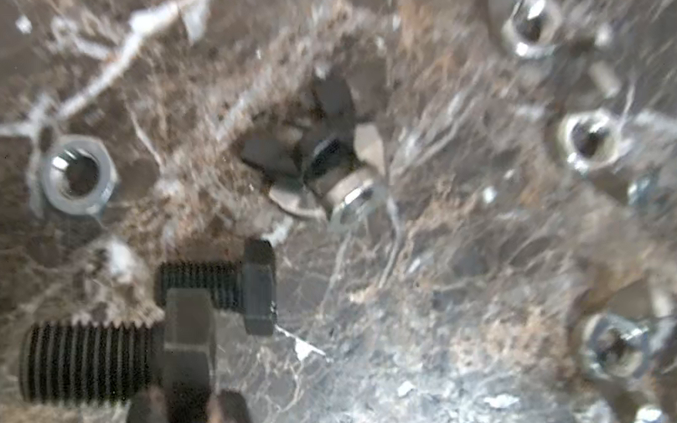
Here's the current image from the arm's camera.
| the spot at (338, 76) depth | 0.179 m |
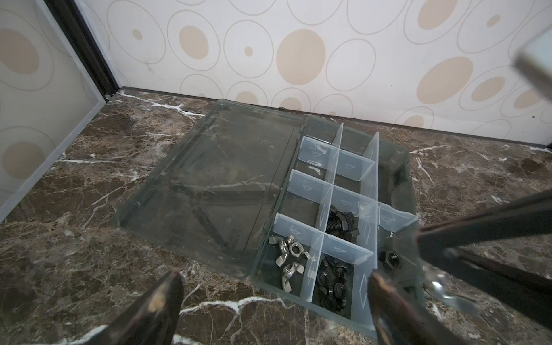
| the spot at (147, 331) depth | 0.071 m |
